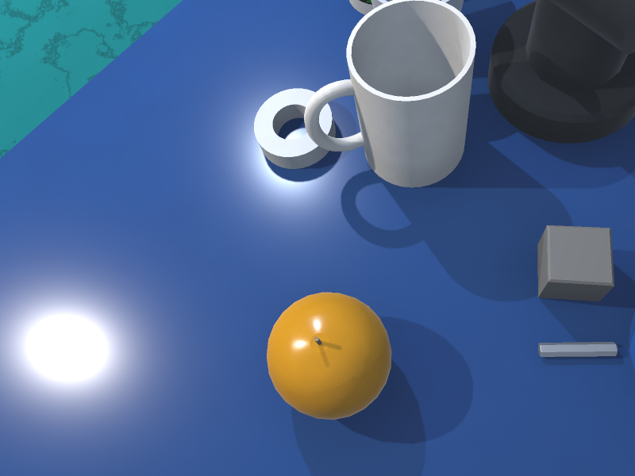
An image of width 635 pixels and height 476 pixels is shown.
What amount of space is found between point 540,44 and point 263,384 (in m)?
0.296

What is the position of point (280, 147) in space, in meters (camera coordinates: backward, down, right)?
(-0.453, -0.069, -0.028)

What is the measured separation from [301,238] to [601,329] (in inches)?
8.37

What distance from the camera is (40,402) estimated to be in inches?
16.92

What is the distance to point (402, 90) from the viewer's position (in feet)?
1.484

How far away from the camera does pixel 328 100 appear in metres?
0.375

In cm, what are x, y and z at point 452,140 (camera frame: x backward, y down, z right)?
(-39.9, -6.5, 9.1)

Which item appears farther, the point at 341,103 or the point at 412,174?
the point at 341,103

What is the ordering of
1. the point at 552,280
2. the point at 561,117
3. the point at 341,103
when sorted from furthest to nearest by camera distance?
the point at 341,103
the point at 561,117
the point at 552,280

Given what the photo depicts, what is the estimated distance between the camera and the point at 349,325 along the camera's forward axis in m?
0.343

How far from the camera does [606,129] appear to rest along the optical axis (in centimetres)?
41.7

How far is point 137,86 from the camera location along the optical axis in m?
0.523

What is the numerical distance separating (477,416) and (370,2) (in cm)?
33.5

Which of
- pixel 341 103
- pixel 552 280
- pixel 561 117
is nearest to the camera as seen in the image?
pixel 552 280

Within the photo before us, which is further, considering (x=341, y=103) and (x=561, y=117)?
(x=341, y=103)

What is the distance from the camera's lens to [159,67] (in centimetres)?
52.7

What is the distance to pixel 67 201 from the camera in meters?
0.491

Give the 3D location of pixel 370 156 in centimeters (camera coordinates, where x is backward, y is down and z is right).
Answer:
(-43.5, -6.0, 3.9)

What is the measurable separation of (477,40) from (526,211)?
0.155 m

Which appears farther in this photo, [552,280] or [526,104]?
[526,104]

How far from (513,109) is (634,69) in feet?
0.271

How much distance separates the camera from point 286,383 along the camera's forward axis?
1.131 feet

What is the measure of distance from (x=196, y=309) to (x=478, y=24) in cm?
32.1
